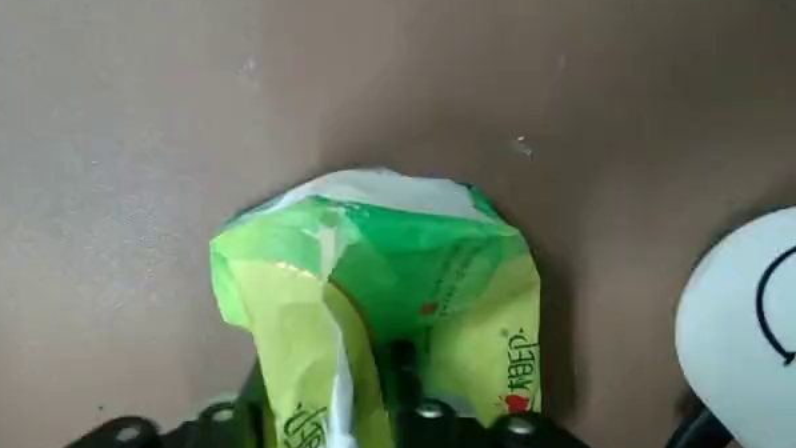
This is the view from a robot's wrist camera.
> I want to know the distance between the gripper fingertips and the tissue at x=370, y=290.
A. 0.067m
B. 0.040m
B. 0.040m
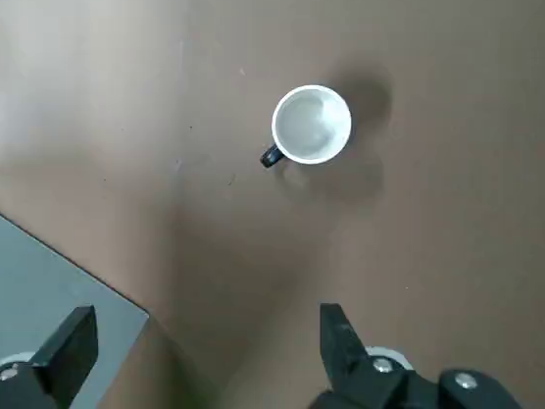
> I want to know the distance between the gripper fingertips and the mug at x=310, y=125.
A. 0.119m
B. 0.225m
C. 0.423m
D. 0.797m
C. 0.423m
